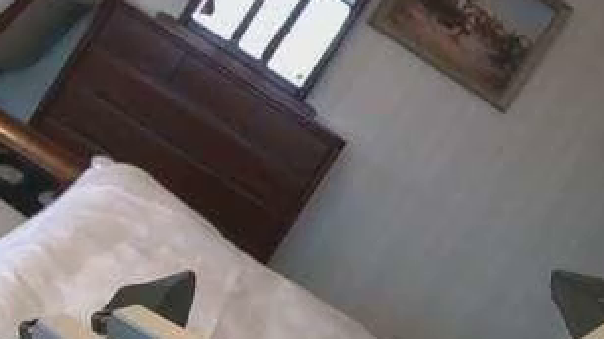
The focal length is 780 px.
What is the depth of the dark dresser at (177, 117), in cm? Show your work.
Real size ≈ 111.3 cm
Edge pixels: (73, 55), (308, 196)
Size in pixels = √((308 - 73)² + (196 - 55)²) = 274 px
Depth = focal length · real size / size in pixels = 780 · 111.3 / 274 = 316.8 cm
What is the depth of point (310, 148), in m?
3.213
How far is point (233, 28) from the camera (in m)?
3.600
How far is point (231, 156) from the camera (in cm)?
319.7
